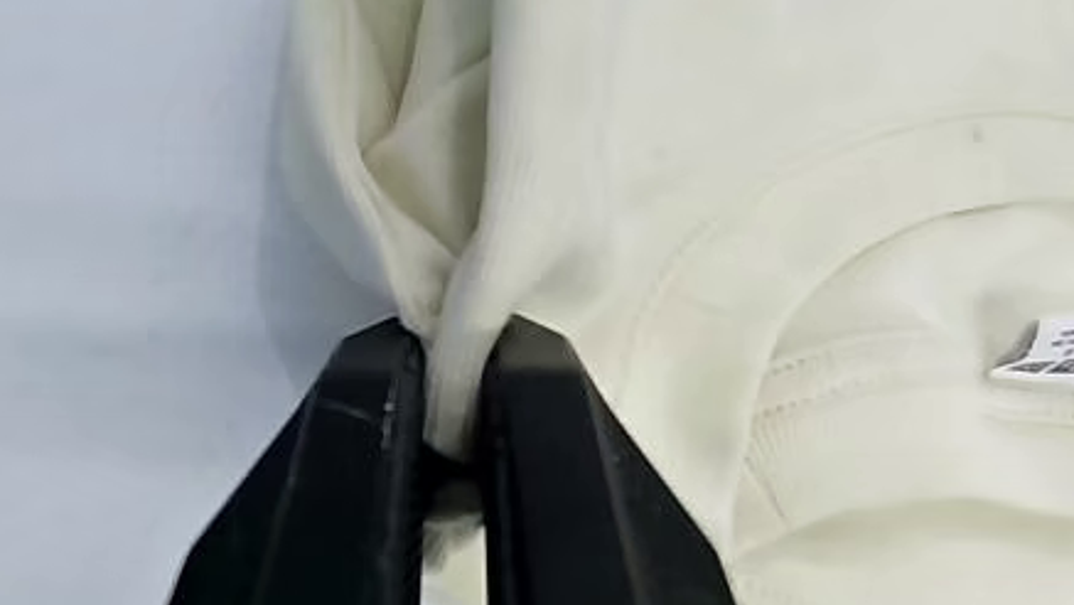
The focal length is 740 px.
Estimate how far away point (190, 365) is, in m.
0.112
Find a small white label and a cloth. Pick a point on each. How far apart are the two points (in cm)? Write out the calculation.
Small white label: at (1060, 350), depth ≈ 13.6 cm
Cloth: at (775, 8), depth ≈ 12.3 cm
Gap in the image plane ≈ 8.1 cm
Depth gap = 13.6 - 12.3 = 1.3 cm
Total distance = √(gap in the image plane² + depth gap²) = √(8.1² + 1.3²) = 8.2 cm
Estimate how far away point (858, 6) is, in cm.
12.8
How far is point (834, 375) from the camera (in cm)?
12.4
